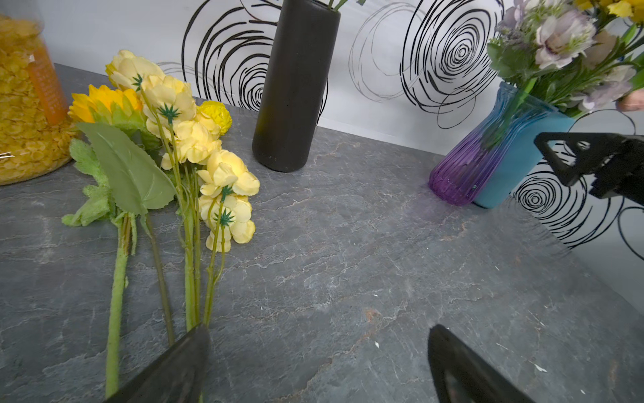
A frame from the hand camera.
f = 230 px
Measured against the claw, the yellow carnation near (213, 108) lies left.
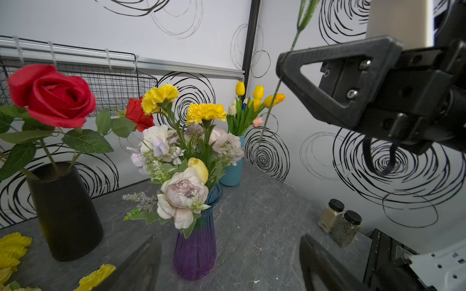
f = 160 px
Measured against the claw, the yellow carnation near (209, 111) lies left.
